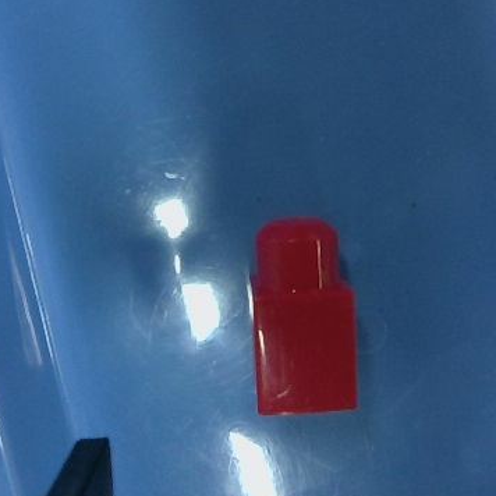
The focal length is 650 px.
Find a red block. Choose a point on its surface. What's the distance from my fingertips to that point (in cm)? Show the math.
Where the fingertips would meet: pixel (304, 450), depth ≈ 16.0 cm
Red block: pixel (305, 333), depth ≈ 19.5 cm
Ahead = object depth − fingertip depth = 19.5 − 16.0 = 3.5 cm
Right of the fingertips ≈ 0.3 cm
Down from the fingertips ≈ -2.3 cm
Total distance = √(ahead² + right² + down²) = √(3.5² + 0.3² + (-2.3)²) = 4.2 cm
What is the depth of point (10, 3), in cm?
20.7
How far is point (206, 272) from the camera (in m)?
0.222
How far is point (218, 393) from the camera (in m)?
0.228
